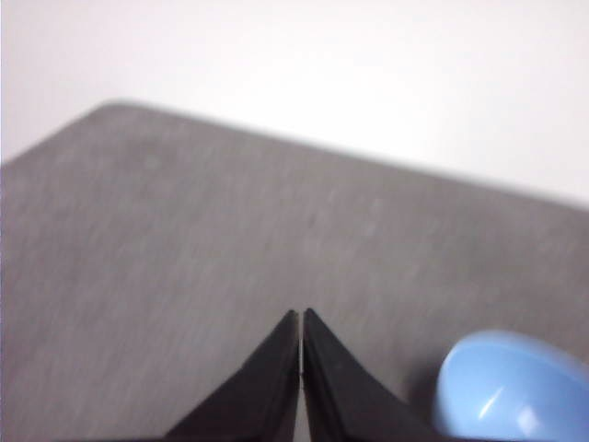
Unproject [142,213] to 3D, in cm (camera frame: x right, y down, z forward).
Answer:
(-16.7, -0.9, 43.9)

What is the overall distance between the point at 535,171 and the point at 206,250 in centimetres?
64.4

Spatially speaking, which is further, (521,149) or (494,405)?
(521,149)

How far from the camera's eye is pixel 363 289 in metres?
0.413

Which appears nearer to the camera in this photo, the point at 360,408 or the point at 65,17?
the point at 360,408

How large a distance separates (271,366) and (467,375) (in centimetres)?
26.2

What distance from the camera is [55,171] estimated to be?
18.56 inches

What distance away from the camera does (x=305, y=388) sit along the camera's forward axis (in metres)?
0.117

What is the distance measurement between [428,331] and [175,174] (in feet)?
1.161

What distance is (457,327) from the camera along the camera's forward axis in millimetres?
397

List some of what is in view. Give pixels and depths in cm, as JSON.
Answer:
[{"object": "blue bowl", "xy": [510, 388], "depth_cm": 31.3}, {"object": "desk", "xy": [184, 249], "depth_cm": 40.2}]

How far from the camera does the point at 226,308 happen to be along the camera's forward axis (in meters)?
0.345

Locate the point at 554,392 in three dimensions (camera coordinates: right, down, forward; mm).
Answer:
(184, 125, 305)

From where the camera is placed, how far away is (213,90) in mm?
697

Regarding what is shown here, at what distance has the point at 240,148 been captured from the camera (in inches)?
26.04

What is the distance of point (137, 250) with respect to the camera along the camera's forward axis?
0.383 m

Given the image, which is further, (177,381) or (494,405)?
(494,405)

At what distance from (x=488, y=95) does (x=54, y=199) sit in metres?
0.654
